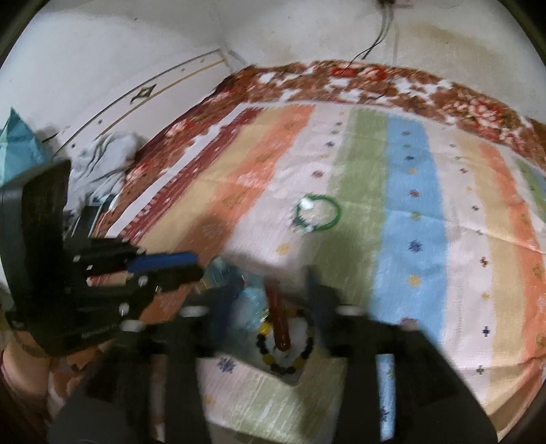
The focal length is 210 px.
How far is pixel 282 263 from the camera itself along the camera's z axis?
0.948 ft

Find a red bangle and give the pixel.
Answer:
[280, 318]

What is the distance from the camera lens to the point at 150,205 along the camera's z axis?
43.2 cm

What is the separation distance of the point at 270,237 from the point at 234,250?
58 mm

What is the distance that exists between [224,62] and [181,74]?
31.7cm

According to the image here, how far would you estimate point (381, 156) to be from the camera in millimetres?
397

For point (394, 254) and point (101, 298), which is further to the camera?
point (394, 254)

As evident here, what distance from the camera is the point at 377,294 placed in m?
0.232

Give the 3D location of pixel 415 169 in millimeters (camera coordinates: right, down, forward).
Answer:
(297, -107, 354)

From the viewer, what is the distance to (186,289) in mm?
279

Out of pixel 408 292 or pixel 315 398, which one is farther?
pixel 408 292

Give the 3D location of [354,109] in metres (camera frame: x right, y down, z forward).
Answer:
(0.251, -0.343, 0.548)

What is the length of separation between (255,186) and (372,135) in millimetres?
322

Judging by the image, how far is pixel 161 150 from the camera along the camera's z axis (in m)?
0.609

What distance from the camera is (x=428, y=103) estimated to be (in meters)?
0.531

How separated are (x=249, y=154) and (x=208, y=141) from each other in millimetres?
188

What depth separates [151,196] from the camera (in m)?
0.454

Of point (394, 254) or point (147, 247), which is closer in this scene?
point (394, 254)
